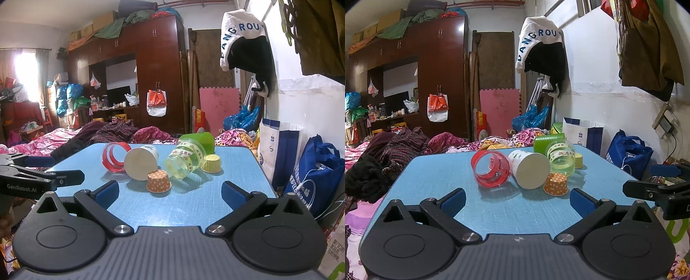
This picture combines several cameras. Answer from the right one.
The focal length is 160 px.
- What would you say the width of the orange dotted cup at (556, 184) is in inches?
- 1.7 inches
- Depth of the green cup at (547, 141) from the viewer in inches?
- 16.6 inches
- Estimate the distance between the camera and the orange dotted cup at (556, 184). Report lengths in inches.
- 11.3 inches
- Not the pixel distance, the real one: how far is the orange dotted cup at (556, 184) from the blue table at (435, 172) in inches?
- 11.3 inches
